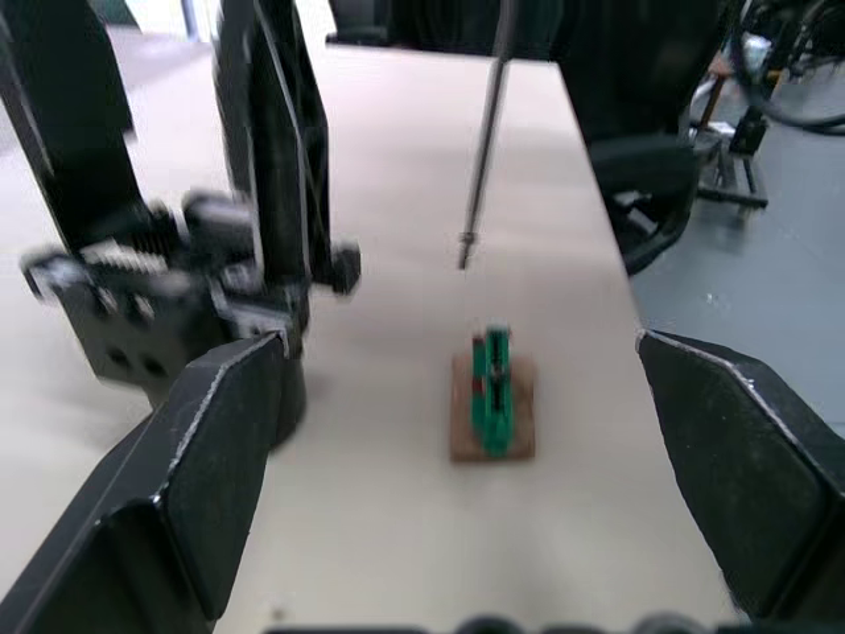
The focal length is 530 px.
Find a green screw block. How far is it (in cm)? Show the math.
Pixel: (491, 355)
Edge pixels: (472, 391), (511, 391)
Apparent size = 511 - 472 = 39 px
True size ≈ 1.3 cm
Distance from the camera = focal length * true size / apparent size = 530 * 1.3 / 39 = 17.7 cm
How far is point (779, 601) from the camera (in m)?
0.063
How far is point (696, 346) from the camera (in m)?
0.086
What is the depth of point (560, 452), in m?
0.173
